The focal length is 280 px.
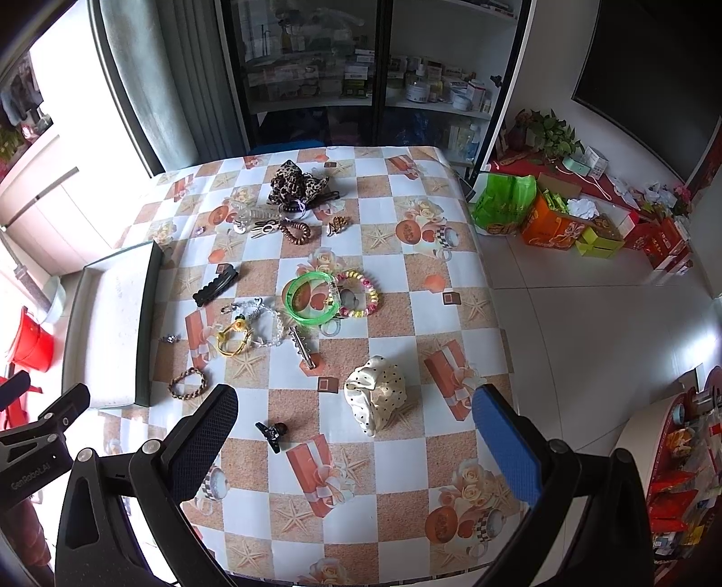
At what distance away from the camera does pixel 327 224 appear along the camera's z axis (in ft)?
1.444

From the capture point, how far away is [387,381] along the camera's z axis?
0.959 feet

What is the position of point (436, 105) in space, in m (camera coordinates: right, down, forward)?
(0.290, -0.712, 0.754)

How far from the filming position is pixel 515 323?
0.968m

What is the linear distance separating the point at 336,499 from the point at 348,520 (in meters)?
0.031

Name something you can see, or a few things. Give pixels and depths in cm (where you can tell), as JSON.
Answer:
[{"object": "white scrunchie", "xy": [377, 393], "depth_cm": 27.7}, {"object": "glass cabinet", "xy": [361, 68]}]

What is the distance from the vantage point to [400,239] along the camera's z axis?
0.424 metres

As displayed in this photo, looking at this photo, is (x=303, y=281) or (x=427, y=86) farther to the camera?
(x=427, y=86)

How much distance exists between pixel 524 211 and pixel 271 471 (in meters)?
1.286

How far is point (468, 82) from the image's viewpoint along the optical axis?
0.691m

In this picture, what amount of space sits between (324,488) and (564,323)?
3.892ft

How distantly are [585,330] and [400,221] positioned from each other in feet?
3.730

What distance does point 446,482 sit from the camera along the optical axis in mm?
267

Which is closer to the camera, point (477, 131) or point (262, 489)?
point (262, 489)

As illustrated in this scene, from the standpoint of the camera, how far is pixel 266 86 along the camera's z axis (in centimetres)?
68.3

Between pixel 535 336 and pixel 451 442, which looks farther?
pixel 535 336

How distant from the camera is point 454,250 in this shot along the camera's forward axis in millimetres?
405

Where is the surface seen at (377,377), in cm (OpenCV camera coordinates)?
(2.3, 6.9, 26.9)
